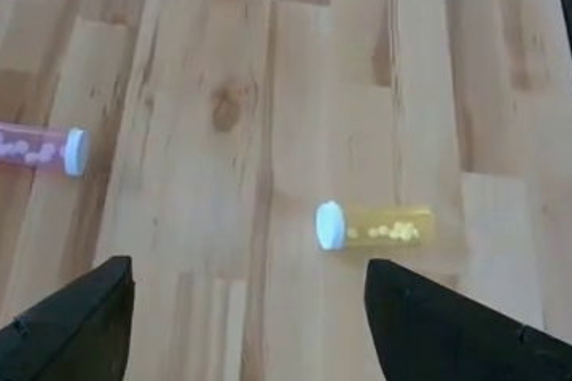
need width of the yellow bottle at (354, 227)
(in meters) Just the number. 0.024
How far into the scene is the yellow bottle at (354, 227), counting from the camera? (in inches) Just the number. 11.9
